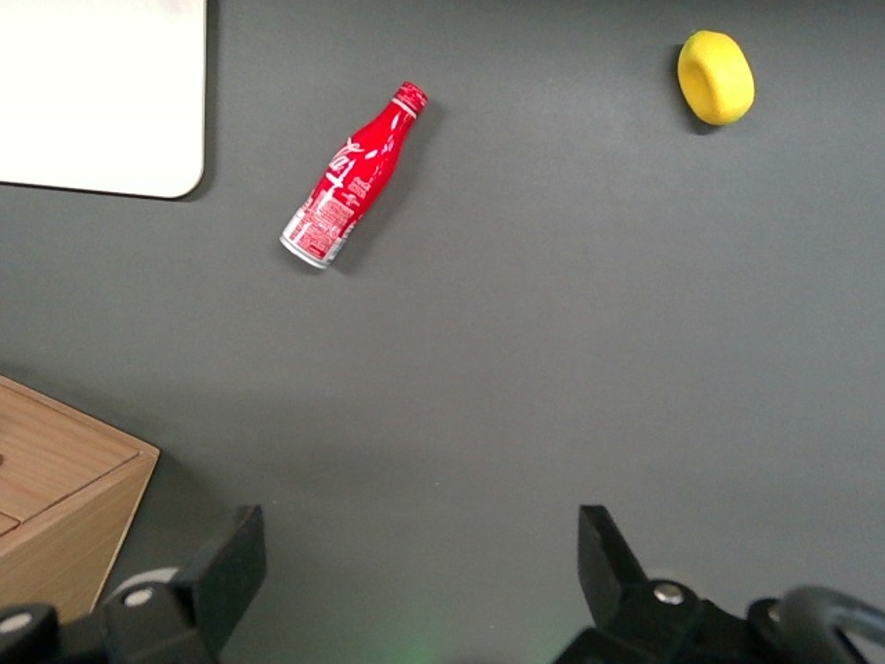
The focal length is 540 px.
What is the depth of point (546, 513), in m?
0.58
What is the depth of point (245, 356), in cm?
55.2
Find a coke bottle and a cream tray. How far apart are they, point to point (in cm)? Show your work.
Coke bottle: pixel (350, 176), depth ≈ 48.1 cm
Cream tray: pixel (97, 98), depth ≈ 51.4 cm
Offset in the image plane ≈ 26.8 cm
Depth offset = 51.4 - 48.1 = 3.3 cm
Straight-line distance = √(offset in the image plane² + depth offset²) = √(26.8² + 3.3²) = 27.0 cm
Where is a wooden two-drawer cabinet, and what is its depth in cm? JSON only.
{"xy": [62, 490], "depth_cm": 43.3}
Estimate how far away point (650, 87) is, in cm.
51.2
